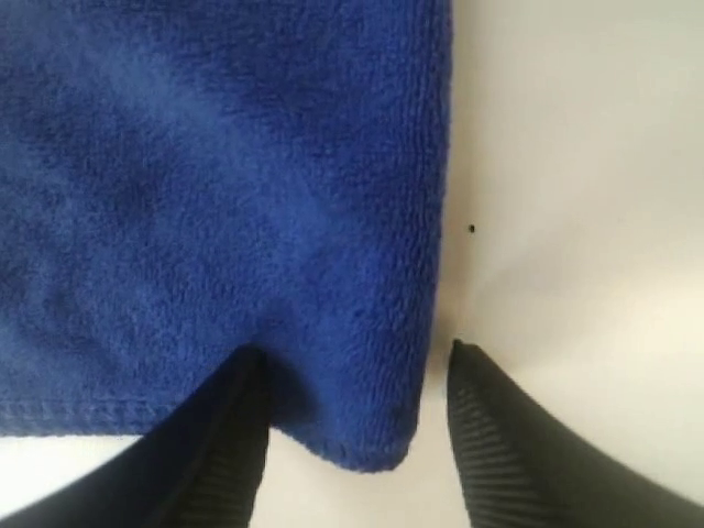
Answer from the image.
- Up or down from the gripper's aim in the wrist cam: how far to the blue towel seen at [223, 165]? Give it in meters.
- Up by 0.047 m.
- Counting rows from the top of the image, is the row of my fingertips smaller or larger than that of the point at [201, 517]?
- Smaller.
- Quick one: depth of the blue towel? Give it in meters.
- 0.113 m.
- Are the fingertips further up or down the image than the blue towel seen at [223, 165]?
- Down.
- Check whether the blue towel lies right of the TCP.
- No.
